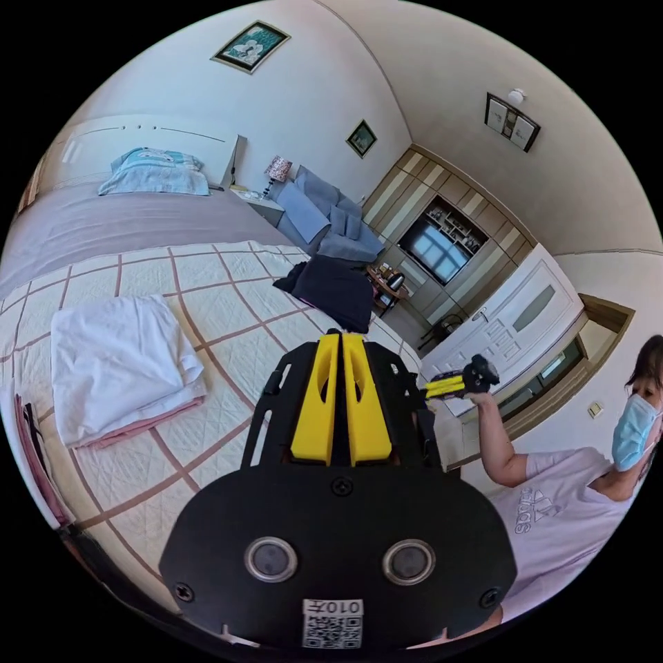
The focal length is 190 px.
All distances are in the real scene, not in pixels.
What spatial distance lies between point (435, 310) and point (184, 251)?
370.3 cm

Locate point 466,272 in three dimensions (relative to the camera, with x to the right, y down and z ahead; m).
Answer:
(2.368, -1.171, 2.859)

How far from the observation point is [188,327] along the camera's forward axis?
1.163ft

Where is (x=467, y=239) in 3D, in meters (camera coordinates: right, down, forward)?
(2.404, -1.765, 2.729)

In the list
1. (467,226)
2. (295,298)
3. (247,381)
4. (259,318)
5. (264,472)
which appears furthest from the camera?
(467,226)

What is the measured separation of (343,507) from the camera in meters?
0.04

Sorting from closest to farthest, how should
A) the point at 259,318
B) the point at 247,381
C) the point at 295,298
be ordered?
1. the point at 247,381
2. the point at 259,318
3. the point at 295,298

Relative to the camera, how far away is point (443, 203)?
2.64 metres

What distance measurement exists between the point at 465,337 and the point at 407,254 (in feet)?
6.92

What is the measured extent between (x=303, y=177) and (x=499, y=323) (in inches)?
102.15

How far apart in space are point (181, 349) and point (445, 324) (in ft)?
9.48

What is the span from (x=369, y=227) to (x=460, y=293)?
6.903 ft

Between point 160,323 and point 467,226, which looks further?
point 467,226

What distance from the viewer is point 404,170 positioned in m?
2.65

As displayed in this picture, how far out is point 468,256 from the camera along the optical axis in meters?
2.81

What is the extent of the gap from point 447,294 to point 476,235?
126.1 centimetres

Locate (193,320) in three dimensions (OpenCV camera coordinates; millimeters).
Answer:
(-320, -42, 375)

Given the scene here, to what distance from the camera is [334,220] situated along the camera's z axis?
7.813 feet

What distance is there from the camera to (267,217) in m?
1.65

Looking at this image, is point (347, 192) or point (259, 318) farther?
point (347, 192)

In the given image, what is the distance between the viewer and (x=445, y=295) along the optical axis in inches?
123.83

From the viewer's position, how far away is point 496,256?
2.49 metres
